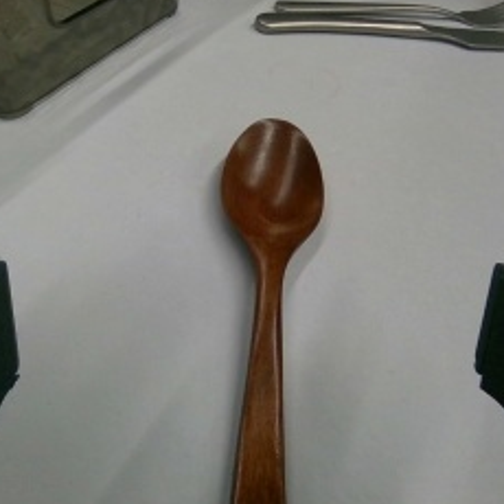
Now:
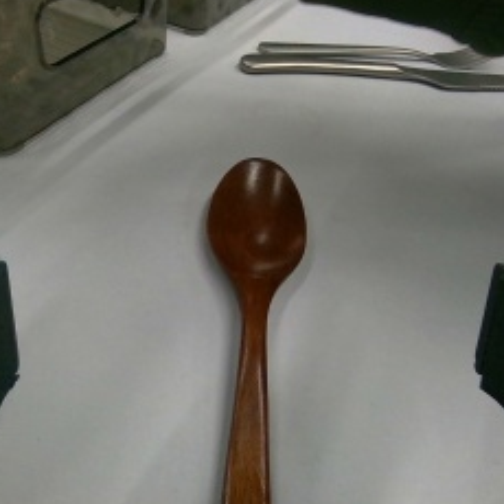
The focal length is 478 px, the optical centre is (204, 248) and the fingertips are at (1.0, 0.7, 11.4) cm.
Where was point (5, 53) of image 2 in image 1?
[11, 10]
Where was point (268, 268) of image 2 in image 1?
[284, 231]
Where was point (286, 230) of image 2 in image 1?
[303, 193]
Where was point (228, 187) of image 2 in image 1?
[243, 149]
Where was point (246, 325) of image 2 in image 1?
[261, 290]
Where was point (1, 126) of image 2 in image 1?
[8, 87]
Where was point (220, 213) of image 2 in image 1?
[234, 176]
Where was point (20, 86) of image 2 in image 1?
[27, 45]
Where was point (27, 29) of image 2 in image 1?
out of view
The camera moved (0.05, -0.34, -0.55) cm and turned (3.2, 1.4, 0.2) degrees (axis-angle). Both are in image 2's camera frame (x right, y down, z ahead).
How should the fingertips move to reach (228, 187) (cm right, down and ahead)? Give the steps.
Match in image 1: (243, 149)
Lens distortion: small
Corrected for the turn = (243, 149) rotated by (-3.2, -1.4, -0.2) degrees = (231, 177)
Parallax in y = 177 - 187 = -10 px
Pixels from centre = 177 - 248 = -71 px
Depth = (focal length * move down - pixels from centre * move ahead) / parallax = (478 * (-0.34) - (-71) * (-0.55)) / (-10) = (-162.52 - 39.05) / (-10) = -201.57 / (-10) = 20.2 cm
Right of the camera = (x - centre x) * depth / focal length = (228 - 204) * 20.2 / 478 = 1.0 cm
Down from the camera = (y - centre y) * depth / focal length = (187 - 248) * 20.2 / 478 = -2.6 cm
Offset = (right, down, depth) - fingertips = (1.0, -2.6, 20.2) - (1.0, 0.7, 11.4) = (0.0, -3.3, 8.8) cm
Between the fingers? no
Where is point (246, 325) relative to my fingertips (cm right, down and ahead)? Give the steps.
Match in image 1: (261, 290)
Lens distortion: small
Corrected for the turn = (261, 290) rotated by (-3.2, -1.4, -0.2) degrees = (250, 317)
Parallax in y = 317 - 325 = -8 px, too small to triangulate
Depth by eye ≈ 16.5 cm
Right of the camera = (x - centre x) * depth / focal length = (246 - 204) * 16.5 / 478 = 1.4 cm
Down from the camera = (y - centre y) * depth / focal length = (325 - 248) * 16.5 / 478 = 2.7 cm
Offset = (right, down, depth) - fingertips = (1.4, 2.7, 16.5) - (1.0, 0.7, 11.4) = (0.4, 2.0, 5.1) cm
Between the fingers? no
